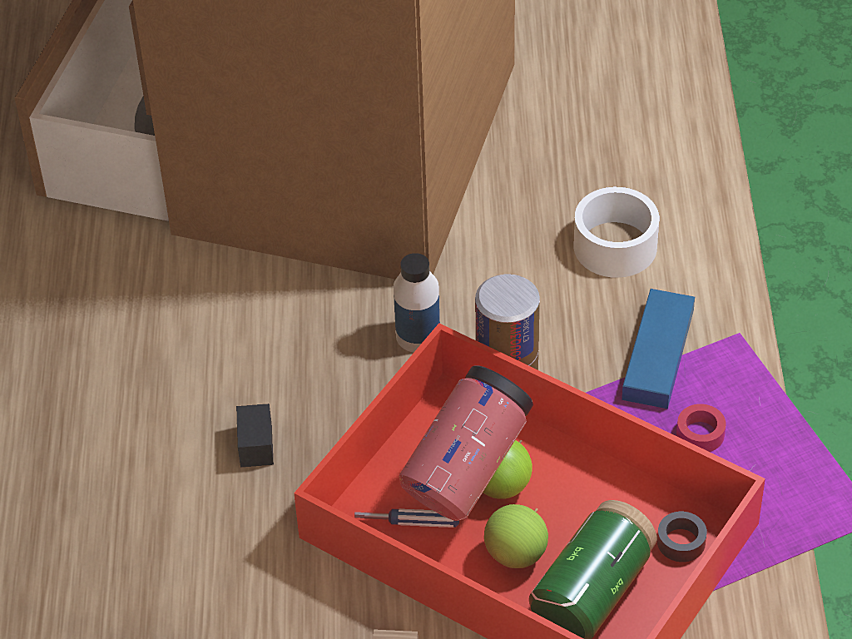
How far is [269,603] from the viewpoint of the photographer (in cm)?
218.7

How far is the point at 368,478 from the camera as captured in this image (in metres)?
2.279

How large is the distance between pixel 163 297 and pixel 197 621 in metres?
0.431

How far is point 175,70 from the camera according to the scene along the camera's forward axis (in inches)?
91.22

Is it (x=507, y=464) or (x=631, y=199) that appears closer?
(x=507, y=464)

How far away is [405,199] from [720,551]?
51.4 centimetres

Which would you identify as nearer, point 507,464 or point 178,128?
point 507,464

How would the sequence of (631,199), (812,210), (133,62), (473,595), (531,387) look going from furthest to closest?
(812,210) > (133,62) > (631,199) > (531,387) > (473,595)

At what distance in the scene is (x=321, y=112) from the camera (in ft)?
7.552

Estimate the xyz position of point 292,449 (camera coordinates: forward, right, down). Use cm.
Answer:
(231.2, -13.8, 13.5)

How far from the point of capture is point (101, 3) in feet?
8.467

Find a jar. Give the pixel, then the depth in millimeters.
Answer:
(595, 568), 2114 millimeters

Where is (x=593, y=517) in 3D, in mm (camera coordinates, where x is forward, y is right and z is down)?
(2162, 163, 192)

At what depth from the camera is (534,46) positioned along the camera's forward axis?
2711 mm

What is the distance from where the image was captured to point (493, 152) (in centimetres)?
259.2

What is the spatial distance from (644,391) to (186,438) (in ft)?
1.572

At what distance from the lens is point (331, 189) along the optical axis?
2385mm

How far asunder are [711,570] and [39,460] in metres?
0.702
